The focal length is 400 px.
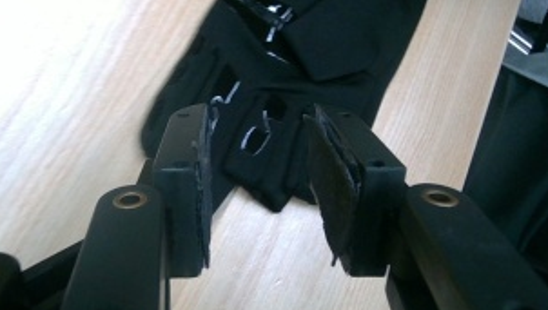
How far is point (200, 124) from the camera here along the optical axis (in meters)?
0.099

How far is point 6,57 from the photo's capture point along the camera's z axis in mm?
158

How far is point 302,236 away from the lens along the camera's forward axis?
0.615 feet

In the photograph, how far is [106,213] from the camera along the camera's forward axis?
0.070 m

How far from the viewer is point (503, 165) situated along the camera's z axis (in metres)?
0.262

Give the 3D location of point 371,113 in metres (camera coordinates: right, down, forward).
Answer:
(0.048, -0.021, 0.205)

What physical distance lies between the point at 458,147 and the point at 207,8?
156 mm

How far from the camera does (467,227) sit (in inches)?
2.80

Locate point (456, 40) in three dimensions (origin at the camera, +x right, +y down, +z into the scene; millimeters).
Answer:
(109, -69, 246)

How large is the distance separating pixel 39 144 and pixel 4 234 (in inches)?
1.51

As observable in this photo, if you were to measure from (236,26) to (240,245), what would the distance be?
0.102 meters

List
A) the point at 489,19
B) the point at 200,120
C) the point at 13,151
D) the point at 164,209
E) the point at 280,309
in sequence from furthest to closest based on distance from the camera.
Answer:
the point at 489,19 → the point at 280,309 → the point at 13,151 → the point at 200,120 → the point at 164,209

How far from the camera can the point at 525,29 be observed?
974 mm

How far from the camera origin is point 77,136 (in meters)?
0.162

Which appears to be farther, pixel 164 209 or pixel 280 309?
pixel 280 309

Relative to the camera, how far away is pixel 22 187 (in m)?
0.151

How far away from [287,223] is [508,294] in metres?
0.132

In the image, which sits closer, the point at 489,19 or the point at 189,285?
the point at 189,285

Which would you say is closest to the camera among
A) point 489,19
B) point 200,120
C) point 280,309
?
point 200,120

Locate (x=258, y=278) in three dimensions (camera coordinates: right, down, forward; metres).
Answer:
(-0.007, 0.055, 0.177)

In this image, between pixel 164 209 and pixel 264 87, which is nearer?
pixel 164 209

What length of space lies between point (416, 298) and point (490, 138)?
22.9 centimetres
